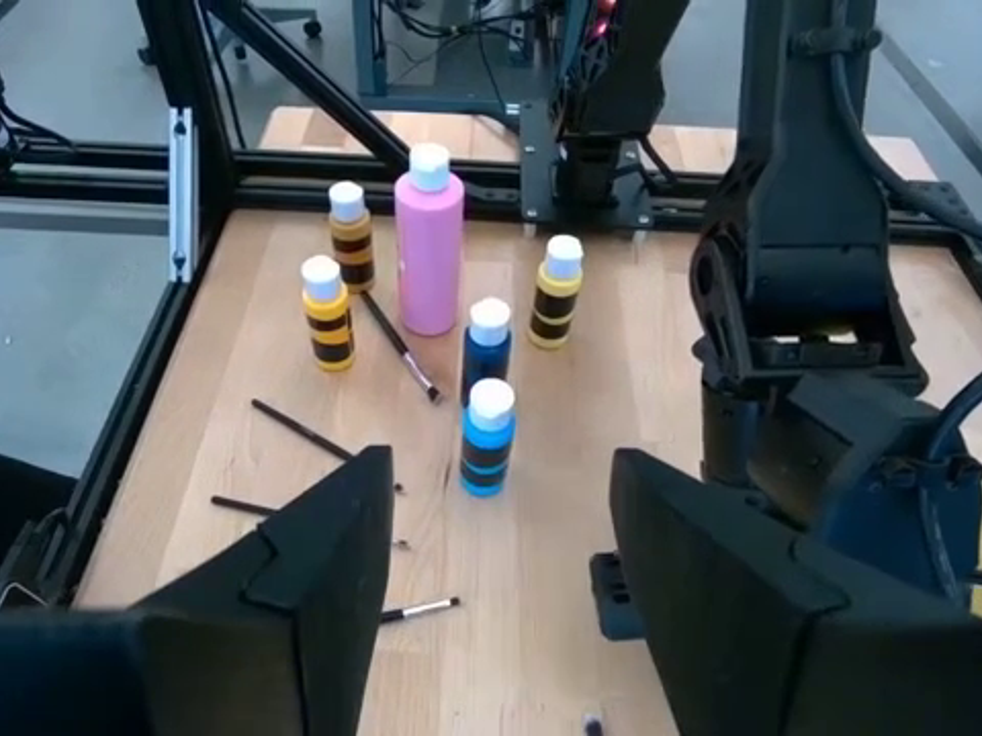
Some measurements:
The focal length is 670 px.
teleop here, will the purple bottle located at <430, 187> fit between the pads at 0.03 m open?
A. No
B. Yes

A. No

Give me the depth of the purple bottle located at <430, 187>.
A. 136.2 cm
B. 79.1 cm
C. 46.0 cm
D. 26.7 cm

C. 46.0 cm

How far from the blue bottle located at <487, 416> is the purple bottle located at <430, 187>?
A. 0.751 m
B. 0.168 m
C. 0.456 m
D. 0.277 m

B. 0.168 m

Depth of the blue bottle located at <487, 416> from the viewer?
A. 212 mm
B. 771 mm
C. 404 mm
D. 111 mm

C. 404 mm

